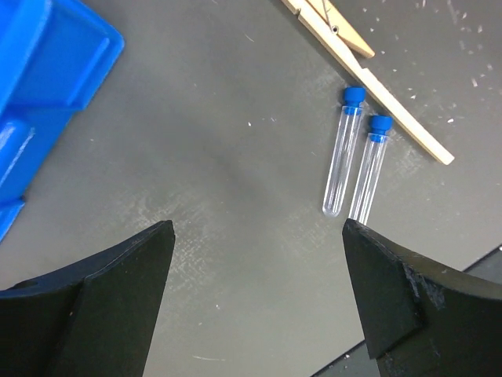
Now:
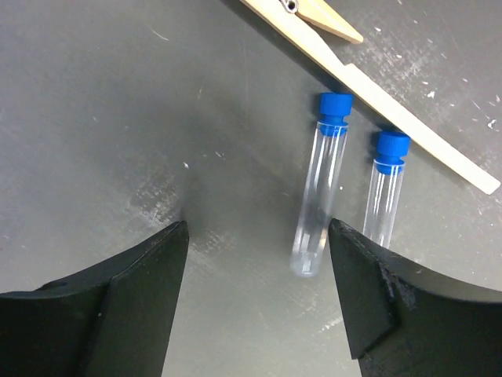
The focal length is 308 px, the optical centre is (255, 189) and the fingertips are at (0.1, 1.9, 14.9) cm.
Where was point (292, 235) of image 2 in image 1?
[322, 184]
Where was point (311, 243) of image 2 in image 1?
[335, 192]
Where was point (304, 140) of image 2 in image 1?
[333, 119]
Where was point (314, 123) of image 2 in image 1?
[340, 108]
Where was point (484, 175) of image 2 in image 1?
[445, 152]
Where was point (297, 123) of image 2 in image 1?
[329, 106]
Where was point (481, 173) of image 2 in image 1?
[442, 149]
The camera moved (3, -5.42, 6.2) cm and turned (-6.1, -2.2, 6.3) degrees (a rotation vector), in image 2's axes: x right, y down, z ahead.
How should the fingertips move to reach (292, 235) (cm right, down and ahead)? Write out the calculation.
In image 1: (322, 184)
Lens distortion: small
Corrected for the turn = (322, 184) rotated by (6.1, 2.2, -6.3) degrees = (332, 143)
Shift in y = 143 − 235 = -92 px
Pixels from centre = 143 − 189 = -46 px
Depth = (focal length × move down − pixels from centre × move ahead) ÷ shift = (308 × (-5.42) − (-46) × 6.2) ÷ (-92) = (-1669.36 − (-285.2)) ÷ (-92) = -1384.16 ÷ (-92) = 15.0 cm
Right of the camera = (x − centre x) × depth ÷ focal length = (292 − 255) × 15.0 ÷ 308 = 1.8 cm
Down from the camera = (y − centre y) × depth ÷ focal length = (235 − 189) × 15.0 ÷ 308 = 2.2 cm
Offset = (right, down, depth) − fingertips = (1.8, 2.2, 15.0) − (0.1, 1.9, 14.9) = (1.7, 0.3, 0.1) cm
If I closed now, would that point be between the fingertips? yes
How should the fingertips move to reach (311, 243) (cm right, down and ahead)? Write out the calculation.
In image 1: (335, 192)
Lens distortion: small
Corrected for the turn = (335, 192) rotated by (6.1, 2.2, -6.3) degrees = (346, 149)
Shift in y = 149 − 243 = -94 px
Pixels from centre = 149 − 189 = -40 px
Depth = (focal length × move down − pixels from centre × move ahead) ÷ shift = (308 × (-5.42) − (-40) × 6.2) ÷ (-94) = (-1669.36 − (-248)) ÷ (-94) = -1421.36 ÷ (-94) = 15.1 cm
Right of the camera = (x − centre x) × depth ÷ focal length = (311 − 255) × 15.1 ÷ 308 = 2.7 cm
Down from the camera = (y − centre y) × depth ÷ focal length = (243 − 189) × 15.1 ÷ 308 = 2.6 cm
Offset = (right, down, depth) − fingertips = (2.7, 2.6, 15.1) − (0.1, 1.9, 14.9) = (2.6, 0.7, 0.2) cm
If I closed now, would that point be between the fingertips? maybe
